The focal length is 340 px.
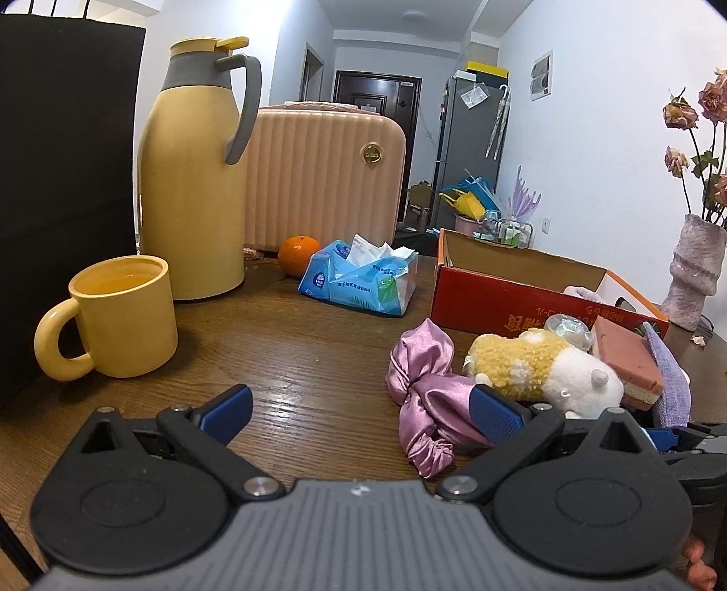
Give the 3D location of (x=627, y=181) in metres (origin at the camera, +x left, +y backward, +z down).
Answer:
(-1.038, -0.962, -0.477)

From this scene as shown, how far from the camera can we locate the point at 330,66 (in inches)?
143.83

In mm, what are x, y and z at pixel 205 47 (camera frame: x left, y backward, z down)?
(172, -266, -282)

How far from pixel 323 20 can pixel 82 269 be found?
14.016 feet

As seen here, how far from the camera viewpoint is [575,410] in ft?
0.664

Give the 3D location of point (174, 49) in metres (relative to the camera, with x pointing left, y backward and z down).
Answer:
(0.214, -0.261, -0.290)

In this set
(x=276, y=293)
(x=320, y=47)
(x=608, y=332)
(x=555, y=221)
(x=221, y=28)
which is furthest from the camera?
(x=320, y=47)

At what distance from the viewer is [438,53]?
354.8 cm

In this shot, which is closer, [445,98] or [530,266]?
[530,266]

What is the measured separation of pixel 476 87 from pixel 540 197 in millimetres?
1384

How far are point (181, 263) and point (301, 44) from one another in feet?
10.966

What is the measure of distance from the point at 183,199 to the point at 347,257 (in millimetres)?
214

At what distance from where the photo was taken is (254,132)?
44.5cm

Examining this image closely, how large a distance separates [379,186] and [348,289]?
0.596 feet

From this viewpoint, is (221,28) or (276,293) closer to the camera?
(276,293)

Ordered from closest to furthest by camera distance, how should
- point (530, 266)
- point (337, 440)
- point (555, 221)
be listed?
point (337, 440) < point (530, 266) < point (555, 221)

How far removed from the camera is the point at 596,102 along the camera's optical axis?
1.115m

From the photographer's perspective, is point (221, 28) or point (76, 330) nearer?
point (76, 330)

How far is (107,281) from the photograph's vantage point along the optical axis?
25.4 cm

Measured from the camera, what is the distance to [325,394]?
0.842ft

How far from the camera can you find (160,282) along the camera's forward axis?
9.43 inches

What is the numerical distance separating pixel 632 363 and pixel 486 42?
389.6 cm

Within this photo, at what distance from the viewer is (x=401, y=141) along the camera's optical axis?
17.70 inches
